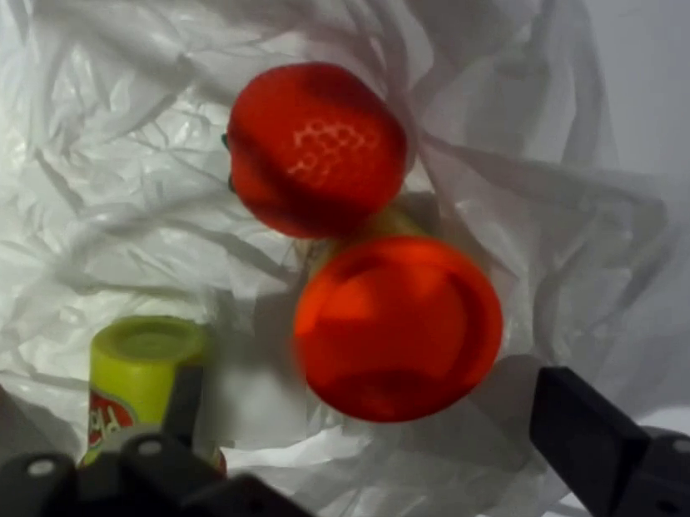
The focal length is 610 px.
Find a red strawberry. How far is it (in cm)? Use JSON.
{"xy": [315, 136], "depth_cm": 14.1}
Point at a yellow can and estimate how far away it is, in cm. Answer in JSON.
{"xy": [145, 346], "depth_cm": 18.8}
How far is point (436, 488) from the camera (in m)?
0.24
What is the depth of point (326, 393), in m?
0.16
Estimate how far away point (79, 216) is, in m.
0.19
